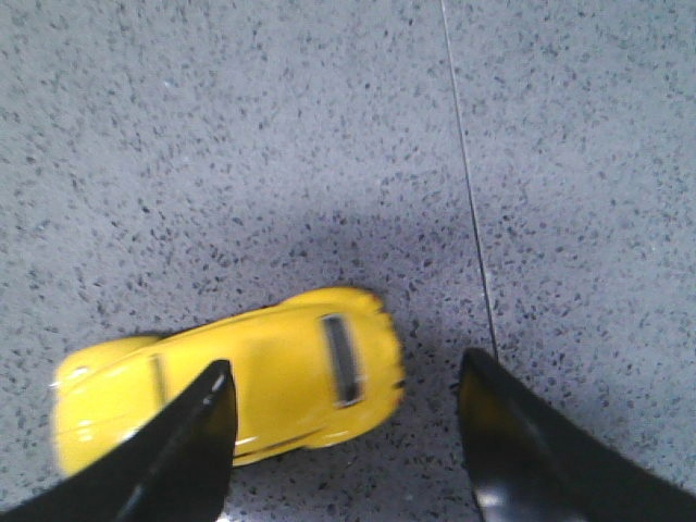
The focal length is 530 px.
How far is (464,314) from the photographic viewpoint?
192 millimetres

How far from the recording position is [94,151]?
194mm

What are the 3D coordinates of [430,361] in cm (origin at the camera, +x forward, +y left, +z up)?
(18.6, -3.0, -3.9)

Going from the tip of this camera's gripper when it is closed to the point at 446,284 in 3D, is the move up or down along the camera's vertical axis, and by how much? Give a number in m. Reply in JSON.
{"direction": "up", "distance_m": 0.019}

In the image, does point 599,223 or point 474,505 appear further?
point 599,223

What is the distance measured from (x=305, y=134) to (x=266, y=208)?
0.03 m

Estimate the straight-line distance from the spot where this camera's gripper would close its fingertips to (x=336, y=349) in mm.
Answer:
43

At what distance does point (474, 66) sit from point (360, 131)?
0.06 meters

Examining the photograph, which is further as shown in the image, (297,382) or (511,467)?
(297,382)

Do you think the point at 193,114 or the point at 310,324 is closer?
the point at 310,324

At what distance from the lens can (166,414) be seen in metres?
0.09

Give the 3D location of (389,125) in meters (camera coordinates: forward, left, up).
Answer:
(0.207, -0.017, 0.048)

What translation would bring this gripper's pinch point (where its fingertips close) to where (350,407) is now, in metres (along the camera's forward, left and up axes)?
(0.041, 0.001, -0.015)

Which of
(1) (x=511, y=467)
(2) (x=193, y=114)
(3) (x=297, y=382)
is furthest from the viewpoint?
(2) (x=193, y=114)

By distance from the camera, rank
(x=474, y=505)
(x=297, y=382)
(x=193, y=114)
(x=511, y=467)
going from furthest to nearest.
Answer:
(x=193, y=114) → (x=474, y=505) → (x=297, y=382) → (x=511, y=467)

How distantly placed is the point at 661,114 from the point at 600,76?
29 millimetres

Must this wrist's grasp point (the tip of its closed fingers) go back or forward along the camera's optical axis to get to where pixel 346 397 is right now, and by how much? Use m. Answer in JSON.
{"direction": "forward", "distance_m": 0.041}

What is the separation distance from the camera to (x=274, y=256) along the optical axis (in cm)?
19.1

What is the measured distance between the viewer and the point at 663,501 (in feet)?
0.20

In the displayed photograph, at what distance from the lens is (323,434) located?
0.16 metres

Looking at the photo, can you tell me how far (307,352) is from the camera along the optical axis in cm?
15.7

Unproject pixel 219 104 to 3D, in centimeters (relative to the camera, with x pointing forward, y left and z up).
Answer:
(20.3, 4.7, 5.4)

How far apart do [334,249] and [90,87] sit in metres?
0.11

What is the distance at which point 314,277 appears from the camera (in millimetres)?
190

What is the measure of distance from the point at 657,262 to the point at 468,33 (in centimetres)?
11.6

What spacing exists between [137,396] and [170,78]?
118mm

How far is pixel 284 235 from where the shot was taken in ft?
0.63
